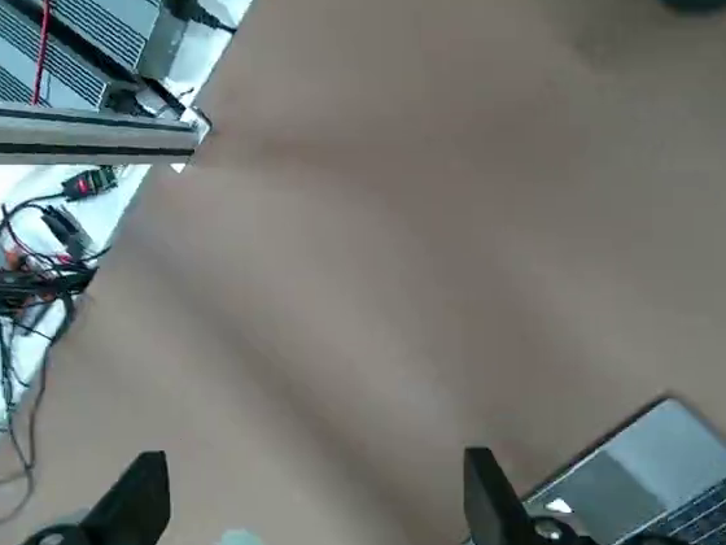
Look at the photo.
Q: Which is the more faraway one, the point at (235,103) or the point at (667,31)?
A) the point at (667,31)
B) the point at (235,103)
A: B
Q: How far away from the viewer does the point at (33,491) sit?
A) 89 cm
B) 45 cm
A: A
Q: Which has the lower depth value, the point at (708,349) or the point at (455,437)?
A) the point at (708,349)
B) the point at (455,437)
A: A
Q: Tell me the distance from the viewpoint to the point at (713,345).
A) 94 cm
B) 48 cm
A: B
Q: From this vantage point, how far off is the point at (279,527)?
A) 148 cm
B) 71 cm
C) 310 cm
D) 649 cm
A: B
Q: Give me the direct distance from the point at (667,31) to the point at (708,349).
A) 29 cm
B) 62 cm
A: A
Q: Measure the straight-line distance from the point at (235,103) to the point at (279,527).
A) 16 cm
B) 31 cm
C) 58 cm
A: C
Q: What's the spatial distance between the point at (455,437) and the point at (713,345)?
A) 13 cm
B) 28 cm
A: B
